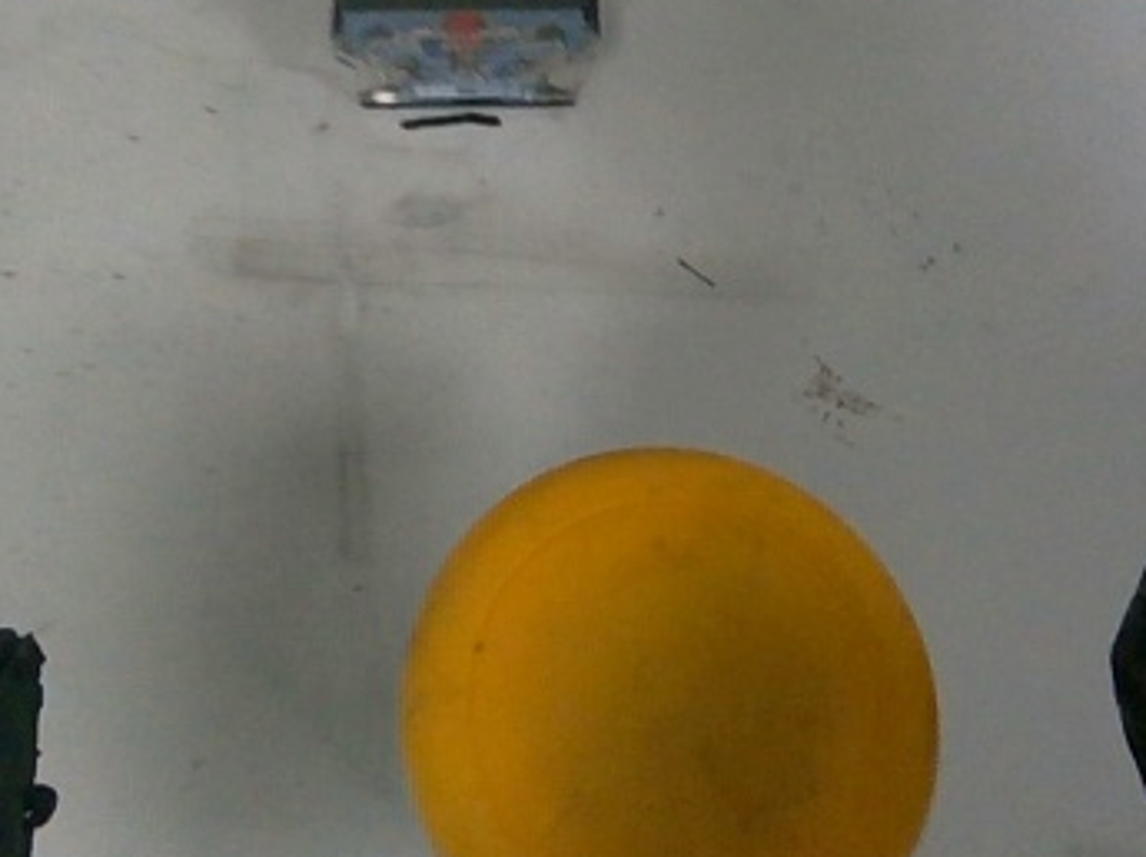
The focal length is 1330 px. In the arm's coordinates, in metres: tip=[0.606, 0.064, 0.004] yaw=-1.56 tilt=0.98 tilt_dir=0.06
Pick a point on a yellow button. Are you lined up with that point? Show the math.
Yellow button: pixel (669, 725)
Where the gripper would land if lowered vertically: (524, 634)
Gap right in the picture ≈ 0.010 m
Gap up in the picture ≈ -0.007 m
Picture right, in the arm's axes = (cos(yaw), sin(yaw)) = (cos(-1.56), sin(-1.56)) = (0.011, -1.000)
Picture up, in the arm's axes = (-sin(yaw), cos(yaw)) = (1.000, 0.011)
Move = gap right · picture right + gap up · picture up = 0.010 · (0.011, -1.000) + (-0.007) · (1.000, 0.011) = (-0.007, -0.010) m
Target = tip + move = (0.606, 0.064) + (-0.007, -0.010) = (0.599, 0.054) m
Length of the move = √((-0.007)² + (-0.010)²) = 0.012 m
Lined up (within 0.02 m)? 0.012 < 0.02, so yes
